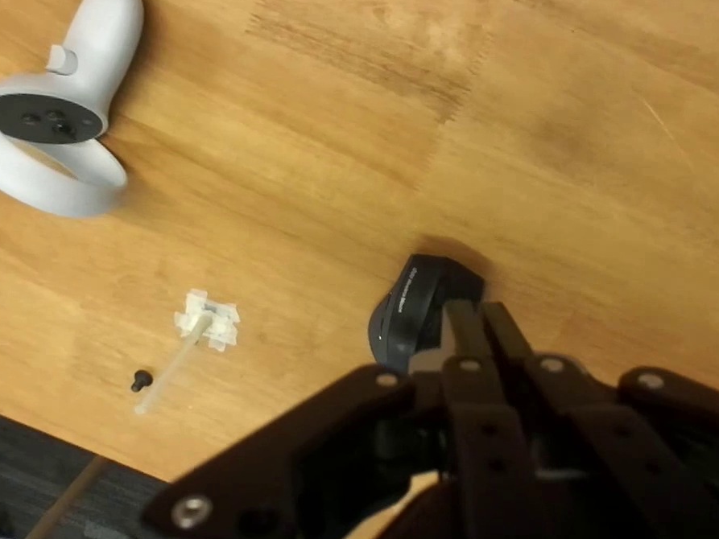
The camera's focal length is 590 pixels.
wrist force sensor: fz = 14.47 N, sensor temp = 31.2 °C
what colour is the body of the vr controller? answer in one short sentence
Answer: the controller's body is white.
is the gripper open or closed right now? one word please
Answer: closed
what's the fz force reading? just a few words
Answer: 14.47 N
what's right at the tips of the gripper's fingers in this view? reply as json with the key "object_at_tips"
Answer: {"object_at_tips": "black rounded device with small light lettering"}
Give me the range from the camera to the spot at pixel column 386, row 191.
Answer: 0.383 m
